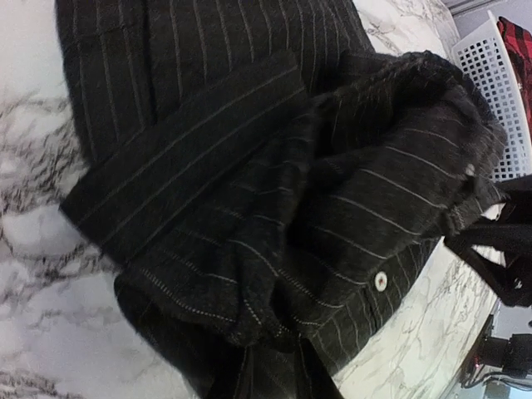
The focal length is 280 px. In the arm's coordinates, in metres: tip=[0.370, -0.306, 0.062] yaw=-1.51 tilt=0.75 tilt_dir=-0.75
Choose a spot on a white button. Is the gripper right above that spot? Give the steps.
White button: pixel (381, 278)
Going straight down, the gripper lands at: (273, 350)
Error right in the picture ≈ 0.093 m
Error up in the picture ≈ 0.010 m
Picture right, in the arm's axes = (cos(yaw), sin(yaw)) = (cos(-1.51), sin(-1.51)) = (0.061, -0.998)
Picture up, in the arm's axes = (-sin(yaw), cos(yaw)) = (0.998, 0.061)
Move = error right · picture right + error up · picture up = 0.093 · (0.061, -0.998) + 0.010 · (0.998, 0.061) = (0.016, -0.092) m
Target = tip + move = (0.370, -0.306) + (0.016, -0.092) = (0.386, -0.398) m
Length of the move = √(0.016² + (-0.092)²) = 0.093 m
Lined up (within 0.02 m)? 0.093 ≥ 0.02, so no
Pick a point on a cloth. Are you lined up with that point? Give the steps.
Cloth: pixel (252, 212)
Going straight down, the gripper lands at: (273, 350)
Error right in the picture ≈ -0.003 m
Error up in the picture ≈ 0.051 m
Picture right, in the arm's axes = (cos(yaw), sin(yaw)) = (cos(-1.51), sin(-1.51)) = (0.061, -0.998)
Picture up, in the arm's axes = (-sin(yaw), cos(yaw)) = (0.998, 0.061)
Move = error right · picture right + error up · picture up = -0.003 · (0.061, -0.998) + 0.051 · (0.998, 0.061) = (0.051, 0.006) m
Target = tip + move = (0.370, -0.306) + (0.051, 0.006) = (0.421, -0.300) m
Length of the move = √(0.051² + 0.006²) = 0.051 m
Lined up (within 0.02 m)? 0.051 ≥ 0.02, so no
